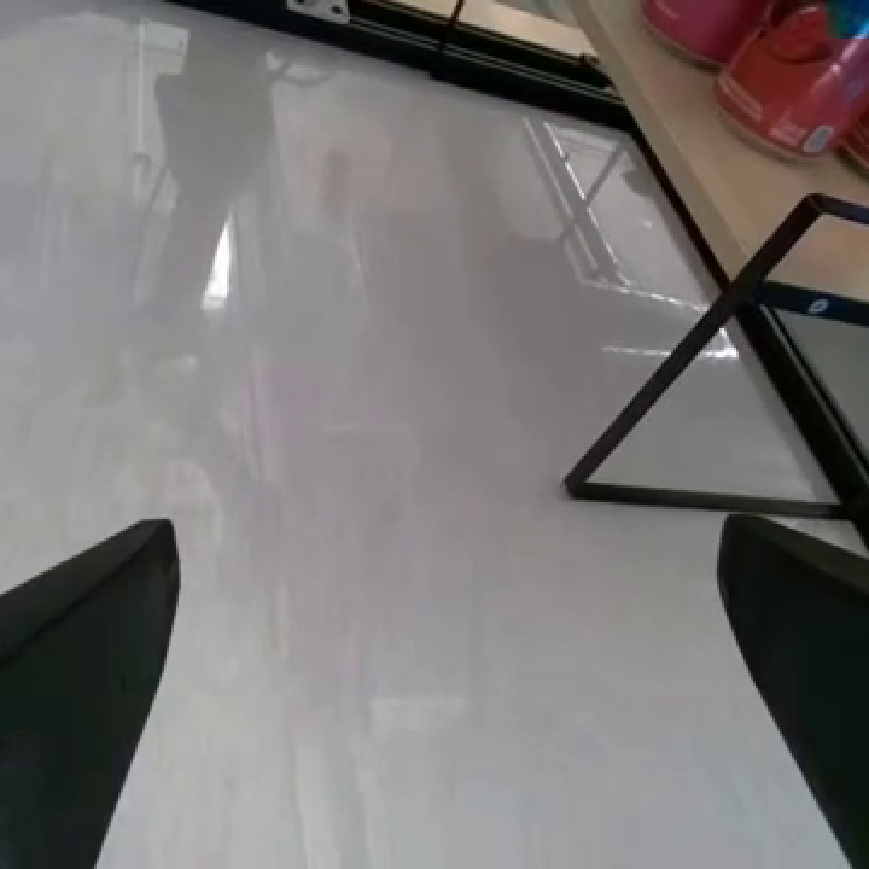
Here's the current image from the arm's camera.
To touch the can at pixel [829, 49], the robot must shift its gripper 0.184 meters right, 0.092 meters up and 0.279 meters forward.
